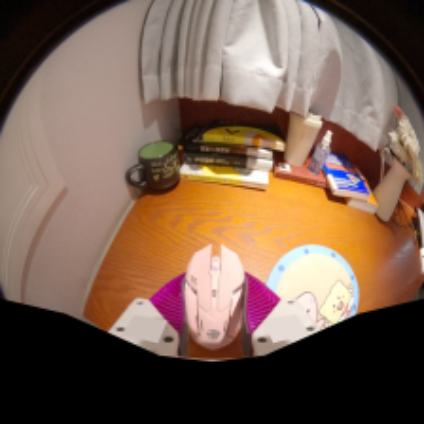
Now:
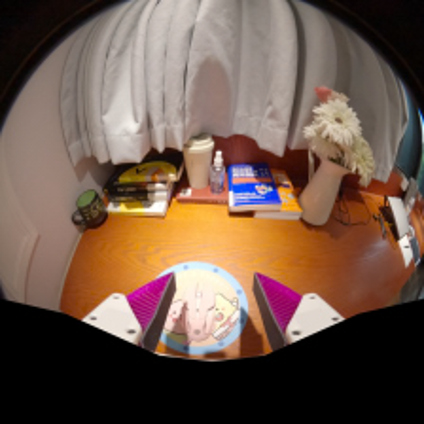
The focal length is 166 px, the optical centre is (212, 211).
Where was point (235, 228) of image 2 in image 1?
[337, 212]
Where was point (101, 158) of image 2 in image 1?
[210, 93]
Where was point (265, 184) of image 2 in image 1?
[353, 174]
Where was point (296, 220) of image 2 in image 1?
[372, 214]
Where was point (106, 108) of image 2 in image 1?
[232, 41]
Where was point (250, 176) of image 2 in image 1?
[338, 164]
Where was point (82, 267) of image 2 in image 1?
[137, 250]
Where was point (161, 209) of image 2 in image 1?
[265, 180]
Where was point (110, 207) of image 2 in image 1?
[185, 169]
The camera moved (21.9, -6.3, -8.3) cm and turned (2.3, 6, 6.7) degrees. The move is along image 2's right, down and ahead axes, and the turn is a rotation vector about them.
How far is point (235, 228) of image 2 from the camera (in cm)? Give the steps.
Same point in image 1: (337, 212)
Lens distortion: too large to triangulate
Depth ≈ 44.9 cm
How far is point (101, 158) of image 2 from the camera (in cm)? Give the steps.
Same point in image 1: (210, 93)
Lens distortion: too large to triangulate
Depth ≈ 32.2 cm
